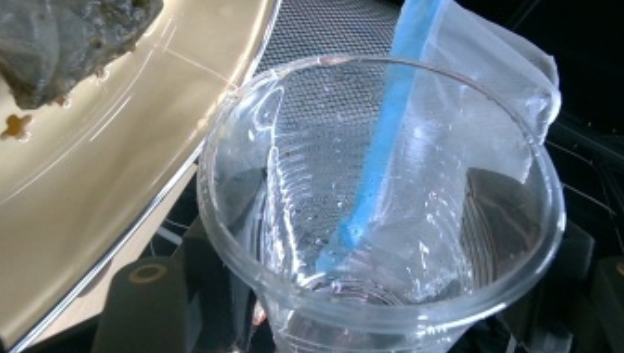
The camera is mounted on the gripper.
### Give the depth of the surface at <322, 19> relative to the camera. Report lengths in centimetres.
29.0 centimetres.

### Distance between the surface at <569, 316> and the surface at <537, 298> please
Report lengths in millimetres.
7 millimetres.

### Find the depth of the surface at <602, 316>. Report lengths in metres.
0.064 metres.

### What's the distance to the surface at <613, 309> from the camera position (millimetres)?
61 millimetres.

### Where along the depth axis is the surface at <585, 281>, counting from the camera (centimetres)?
7.3 centimetres.

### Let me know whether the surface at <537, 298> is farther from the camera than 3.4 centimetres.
Yep.

